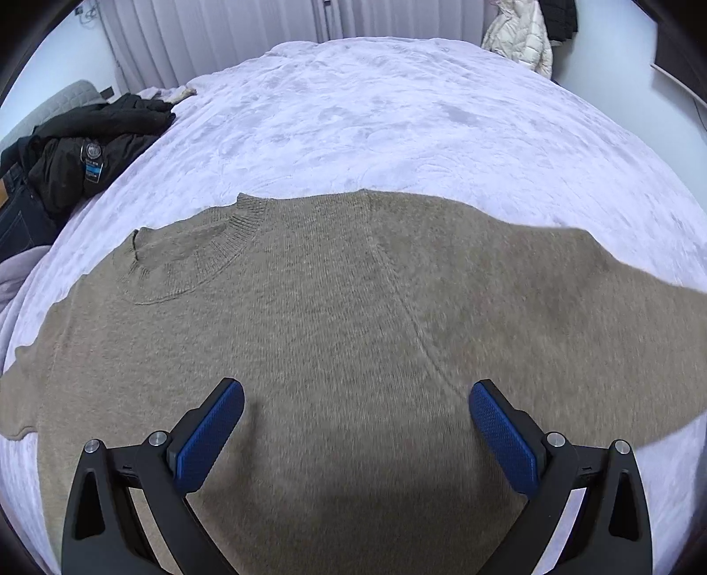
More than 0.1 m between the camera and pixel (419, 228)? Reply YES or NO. YES
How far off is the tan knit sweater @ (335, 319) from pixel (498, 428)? 0.093 m
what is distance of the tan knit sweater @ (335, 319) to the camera 0.140 m
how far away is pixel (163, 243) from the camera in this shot 0.191 m
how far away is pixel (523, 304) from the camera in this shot 0.130 m
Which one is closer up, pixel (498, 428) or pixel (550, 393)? Pixel (498, 428)
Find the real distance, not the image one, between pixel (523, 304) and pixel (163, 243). 0.273 m
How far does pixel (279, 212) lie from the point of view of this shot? 0.186 m
